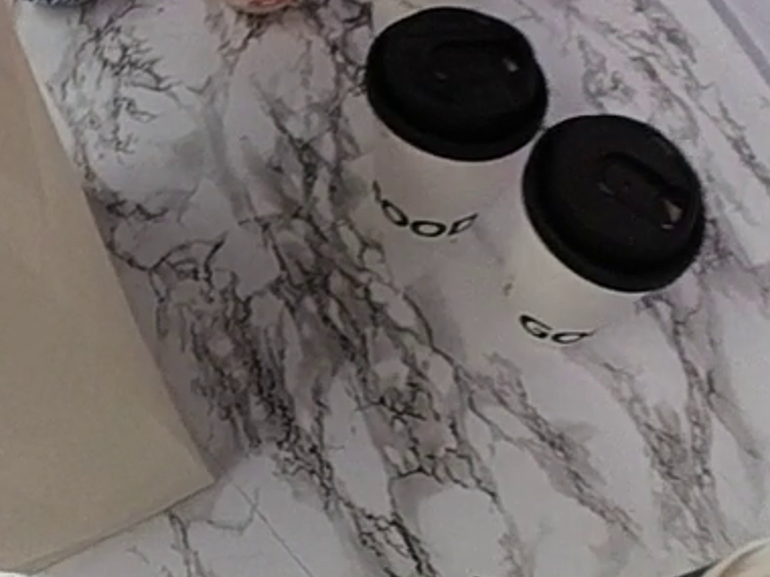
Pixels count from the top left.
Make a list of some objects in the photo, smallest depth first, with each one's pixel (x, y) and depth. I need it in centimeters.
- black round object: [612, 199], 27.1 cm
- paper cup with black lid: [456, 96], 29.5 cm
- black round object: [452, 84], 29.9 cm

